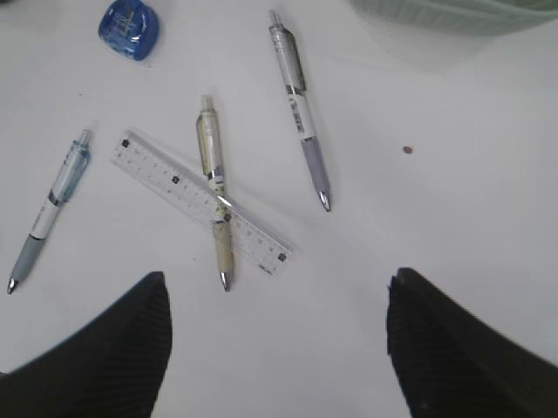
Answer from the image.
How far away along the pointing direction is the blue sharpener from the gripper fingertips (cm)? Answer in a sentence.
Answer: Projected onto the approach axis, the distance from the fingertips to the blue sharpener comes to 23.7 cm.
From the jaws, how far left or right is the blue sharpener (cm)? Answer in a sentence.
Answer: The left-right offset of the blue sharpener with respect to the end effector is 10.2 cm to the left.
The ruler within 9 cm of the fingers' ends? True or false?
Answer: False.
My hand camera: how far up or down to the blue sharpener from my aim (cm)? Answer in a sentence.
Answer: On the wrist cam picture, the blue sharpener is away from where the fingers aim, vertically, by 5.4 cm up.
